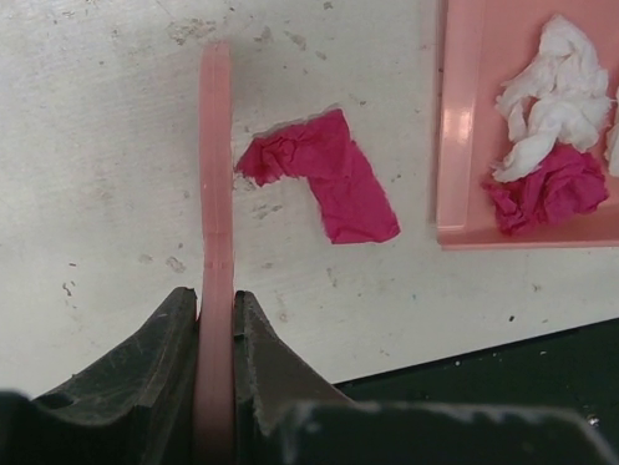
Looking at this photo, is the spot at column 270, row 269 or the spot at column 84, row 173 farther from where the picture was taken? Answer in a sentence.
Of the spot at column 270, row 269 and the spot at column 84, row 173, the more remote from the camera is the spot at column 270, row 269.
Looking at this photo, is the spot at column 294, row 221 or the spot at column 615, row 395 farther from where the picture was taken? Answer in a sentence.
Of the spot at column 294, row 221 and the spot at column 615, row 395, the more remote from the camera is the spot at column 615, row 395.
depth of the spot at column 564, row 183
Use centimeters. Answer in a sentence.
In this image, the depth of the spot at column 564, row 183 is roughly 30.6 centimetres.
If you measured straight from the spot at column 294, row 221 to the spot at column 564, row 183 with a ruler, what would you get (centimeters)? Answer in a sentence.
Going straight from the spot at column 294, row 221 to the spot at column 564, row 183 covers 14.5 centimetres.
